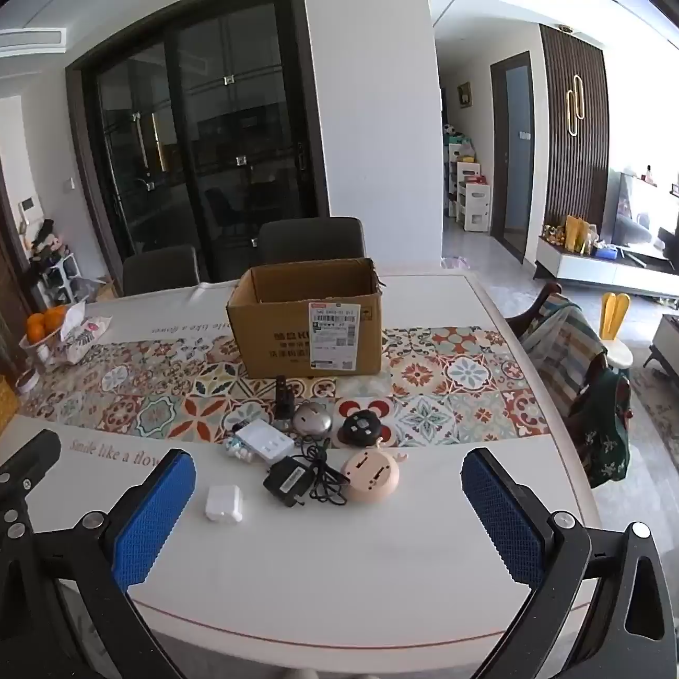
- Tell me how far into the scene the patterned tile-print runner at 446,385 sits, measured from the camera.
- 501 mm
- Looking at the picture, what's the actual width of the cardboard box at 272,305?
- 226 mm
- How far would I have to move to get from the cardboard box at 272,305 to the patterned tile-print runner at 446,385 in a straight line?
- 303 mm
